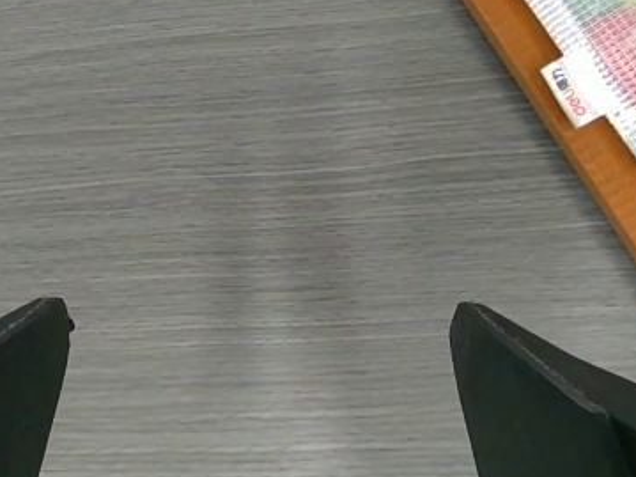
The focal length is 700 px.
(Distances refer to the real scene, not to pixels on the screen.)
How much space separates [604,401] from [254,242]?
0.218 metres

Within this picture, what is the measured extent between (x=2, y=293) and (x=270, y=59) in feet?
0.528

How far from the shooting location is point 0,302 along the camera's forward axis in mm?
307

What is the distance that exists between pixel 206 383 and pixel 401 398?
0.083 metres

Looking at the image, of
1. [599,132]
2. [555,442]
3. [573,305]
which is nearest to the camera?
[555,442]

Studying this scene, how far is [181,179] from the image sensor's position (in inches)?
12.00

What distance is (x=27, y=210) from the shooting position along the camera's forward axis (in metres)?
0.309

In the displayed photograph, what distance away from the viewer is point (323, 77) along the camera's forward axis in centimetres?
30.3

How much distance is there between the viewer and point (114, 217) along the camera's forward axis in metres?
0.306

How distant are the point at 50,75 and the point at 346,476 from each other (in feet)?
0.729

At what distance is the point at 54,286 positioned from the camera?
0.306m

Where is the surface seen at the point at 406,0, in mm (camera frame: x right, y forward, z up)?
(38, 303, 103)

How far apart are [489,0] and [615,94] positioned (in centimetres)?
6.1

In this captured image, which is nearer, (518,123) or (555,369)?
(555,369)

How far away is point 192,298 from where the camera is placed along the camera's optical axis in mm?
301

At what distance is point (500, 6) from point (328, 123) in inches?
3.25

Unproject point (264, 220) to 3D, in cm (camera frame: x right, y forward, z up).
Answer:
(-2.3, 30.1, 0.8)

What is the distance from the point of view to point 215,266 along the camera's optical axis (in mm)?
301

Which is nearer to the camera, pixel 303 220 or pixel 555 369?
pixel 555 369

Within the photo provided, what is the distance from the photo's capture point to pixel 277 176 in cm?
30.2

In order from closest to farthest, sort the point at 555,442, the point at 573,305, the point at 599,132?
the point at 555,442, the point at 599,132, the point at 573,305

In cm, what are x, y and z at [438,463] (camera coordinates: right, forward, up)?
(4.9, 28.8, -9.2)
